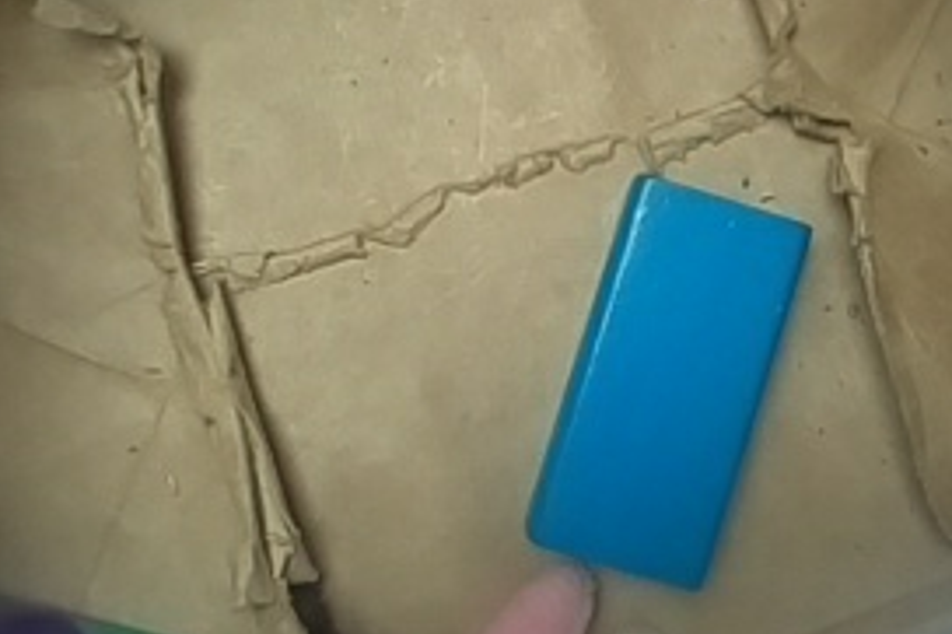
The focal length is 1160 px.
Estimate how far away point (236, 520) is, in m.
0.189
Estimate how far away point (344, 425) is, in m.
0.194
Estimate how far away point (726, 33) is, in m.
0.196
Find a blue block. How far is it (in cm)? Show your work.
Position in the image: (701, 274)
Endpoints: (611, 566), (725, 201)
Apparent size = √((725 - 611)² + (566 - 201)²) = 382 px
Actual size ≈ 6.0 cm
Depth = focal length · actual size / apparent size = 1160 · 6.0 / 382 = 18.2 cm
